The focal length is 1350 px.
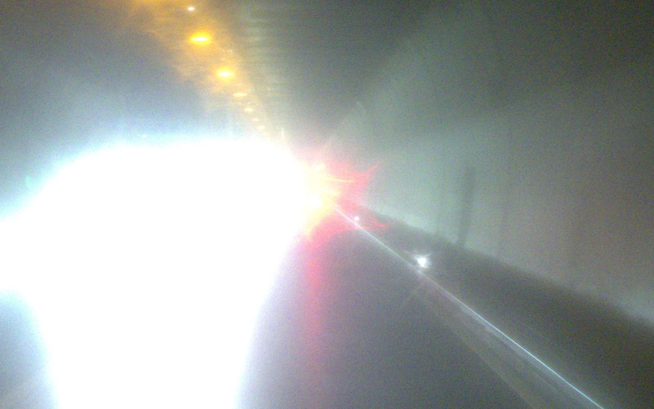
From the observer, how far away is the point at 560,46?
55.7ft

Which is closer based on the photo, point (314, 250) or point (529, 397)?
point (529, 397)

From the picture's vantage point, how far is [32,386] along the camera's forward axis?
32.4 feet

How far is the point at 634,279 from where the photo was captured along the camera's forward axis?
44.1 ft

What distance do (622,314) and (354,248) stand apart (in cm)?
1573

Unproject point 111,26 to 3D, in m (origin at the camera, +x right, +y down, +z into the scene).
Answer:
(-4.84, -3.98, 30.32)

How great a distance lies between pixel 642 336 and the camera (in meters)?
11.9

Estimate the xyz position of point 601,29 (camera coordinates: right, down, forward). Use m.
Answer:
(3.04, -1.92, 14.99)

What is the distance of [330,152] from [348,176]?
25.8 inches

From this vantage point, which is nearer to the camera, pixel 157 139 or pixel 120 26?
pixel 120 26

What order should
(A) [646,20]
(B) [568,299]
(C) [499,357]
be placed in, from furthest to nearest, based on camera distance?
(B) [568,299]
(A) [646,20]
(C) [499,357]

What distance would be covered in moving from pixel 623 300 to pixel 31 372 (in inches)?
251

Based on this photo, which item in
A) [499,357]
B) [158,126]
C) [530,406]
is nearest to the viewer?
[530,406]

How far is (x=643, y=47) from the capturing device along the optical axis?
1333cm

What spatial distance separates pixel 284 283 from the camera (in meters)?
28.5

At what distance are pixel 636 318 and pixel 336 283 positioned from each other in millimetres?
15704

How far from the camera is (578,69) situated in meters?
16.7

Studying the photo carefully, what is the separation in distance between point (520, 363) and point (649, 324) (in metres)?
1.90

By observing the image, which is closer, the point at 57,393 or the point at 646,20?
the point at 57,393

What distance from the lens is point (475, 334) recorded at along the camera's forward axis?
13.5 metres

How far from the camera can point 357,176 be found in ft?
94.1

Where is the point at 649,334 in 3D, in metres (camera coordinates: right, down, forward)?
(2.86, 1.14, 12.02)

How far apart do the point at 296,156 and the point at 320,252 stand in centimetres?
208
